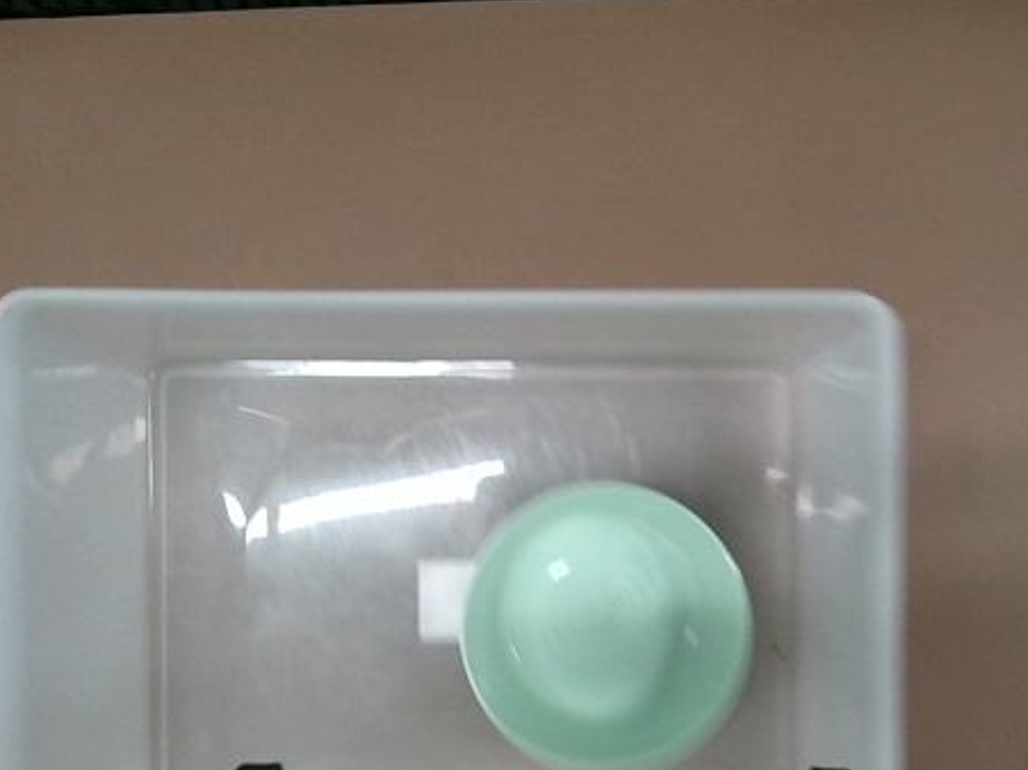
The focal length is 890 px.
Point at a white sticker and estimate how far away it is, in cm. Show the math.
Location: (445, 579)
Endpoints: (445, 561), (445, 641)
Size in pixels = 641 - 561 = 80 px
Real size ≈ 3.7 cm
Distance from the camera = focal length · real size / size in pixels = 890 · 3.7 / 80 = 41.2 cm
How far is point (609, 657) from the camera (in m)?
0.416
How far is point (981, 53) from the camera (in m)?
0.425
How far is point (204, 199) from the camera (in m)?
0.410
